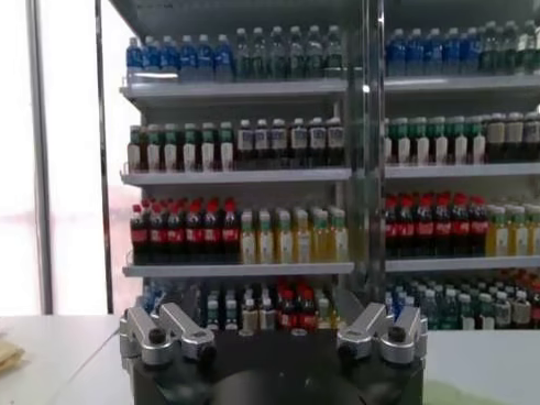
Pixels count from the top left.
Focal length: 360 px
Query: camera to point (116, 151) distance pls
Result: 1498mm
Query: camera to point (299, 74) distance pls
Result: 1404mm
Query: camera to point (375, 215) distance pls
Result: 1257mm
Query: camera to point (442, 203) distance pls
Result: 1439mm
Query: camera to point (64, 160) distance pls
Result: 1855mm
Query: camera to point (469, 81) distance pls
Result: 1380mm
